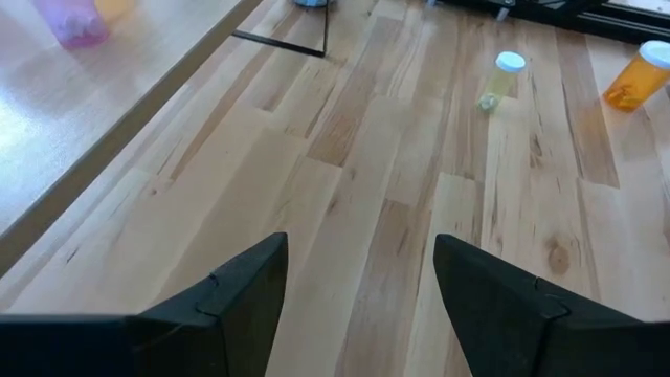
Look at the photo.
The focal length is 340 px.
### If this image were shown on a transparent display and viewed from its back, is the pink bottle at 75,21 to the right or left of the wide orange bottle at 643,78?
right

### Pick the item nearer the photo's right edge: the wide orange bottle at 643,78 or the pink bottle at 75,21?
the wide orange bottle

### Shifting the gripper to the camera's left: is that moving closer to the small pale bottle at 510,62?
no

